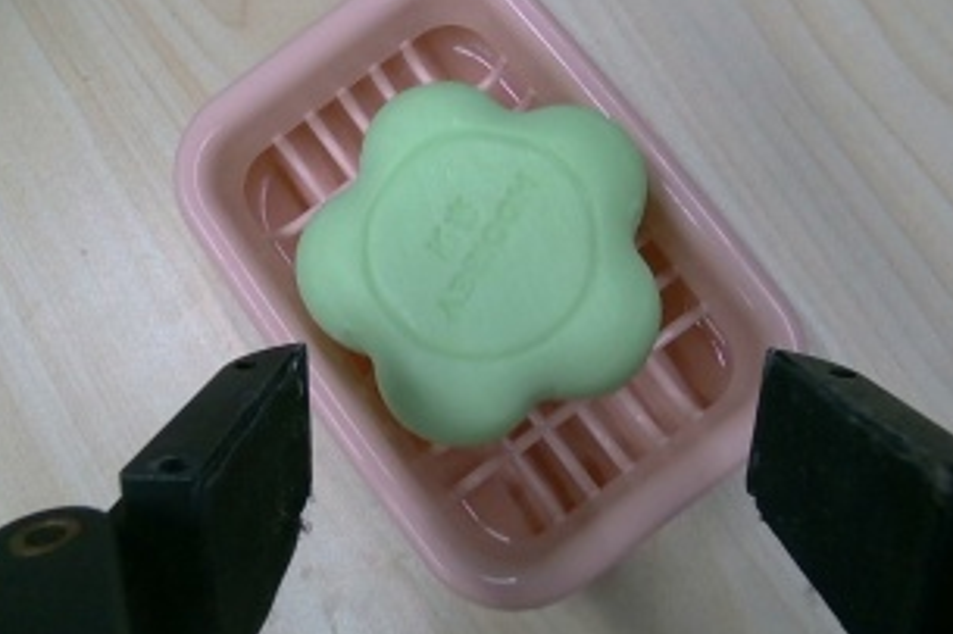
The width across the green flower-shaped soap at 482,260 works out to 5.8 cm.
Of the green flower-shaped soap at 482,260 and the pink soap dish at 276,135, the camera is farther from the pink soap dish.
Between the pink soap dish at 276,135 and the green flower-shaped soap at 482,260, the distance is 6.5 cm.
